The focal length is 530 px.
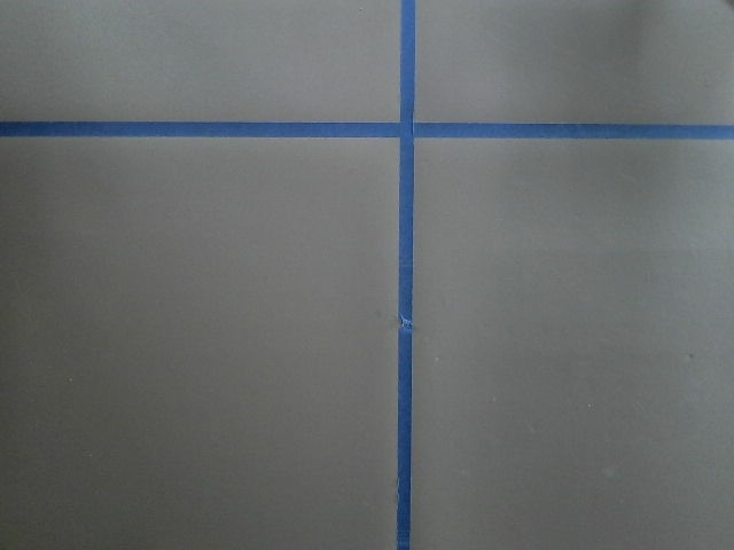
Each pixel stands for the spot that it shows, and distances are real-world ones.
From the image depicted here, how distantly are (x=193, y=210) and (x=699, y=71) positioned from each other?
359mm

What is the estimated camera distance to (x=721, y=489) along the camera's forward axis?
394 mm

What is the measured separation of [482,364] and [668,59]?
0.805 feet

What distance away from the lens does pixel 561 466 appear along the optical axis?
390 millimetres

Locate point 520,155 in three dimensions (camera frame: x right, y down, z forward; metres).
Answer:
(0.105, -0.085, 0.367)

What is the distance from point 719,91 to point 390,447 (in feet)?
1.11

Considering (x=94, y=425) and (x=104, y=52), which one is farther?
(x=94, y=425)

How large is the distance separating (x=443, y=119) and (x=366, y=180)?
2.62 inches

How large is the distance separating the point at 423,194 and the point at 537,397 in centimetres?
16.7

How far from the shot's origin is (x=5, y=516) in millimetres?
384

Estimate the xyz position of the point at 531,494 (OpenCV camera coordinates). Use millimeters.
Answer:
(121, 159, 392)

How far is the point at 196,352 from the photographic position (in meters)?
0.38

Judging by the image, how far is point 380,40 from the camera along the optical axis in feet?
1.17

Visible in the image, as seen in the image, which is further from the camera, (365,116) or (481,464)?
(481,464)

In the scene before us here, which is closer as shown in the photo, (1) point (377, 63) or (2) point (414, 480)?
(1) point (377, 63)

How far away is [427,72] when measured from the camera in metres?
0.36

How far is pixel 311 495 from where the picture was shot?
38.9cm

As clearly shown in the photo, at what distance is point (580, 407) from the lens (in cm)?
38.6

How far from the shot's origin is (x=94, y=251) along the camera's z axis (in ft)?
1.21

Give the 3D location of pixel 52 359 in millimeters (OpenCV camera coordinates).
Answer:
(-222, 57, 374)

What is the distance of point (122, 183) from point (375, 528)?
30.5 cm
